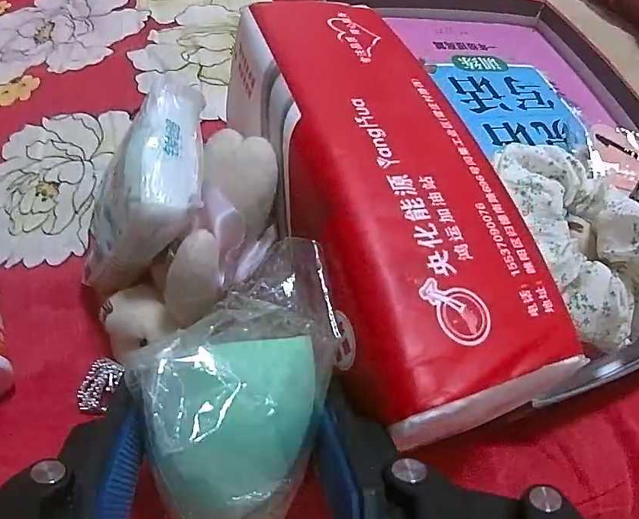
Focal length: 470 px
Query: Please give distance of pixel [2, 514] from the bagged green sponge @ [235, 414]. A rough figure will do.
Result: Estimated: 51 mm.
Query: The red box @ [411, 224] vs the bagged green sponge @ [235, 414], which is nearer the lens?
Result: It looks like the bagged green sponge is nearer.
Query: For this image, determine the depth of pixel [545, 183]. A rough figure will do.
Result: I'd estimate 194 mm.
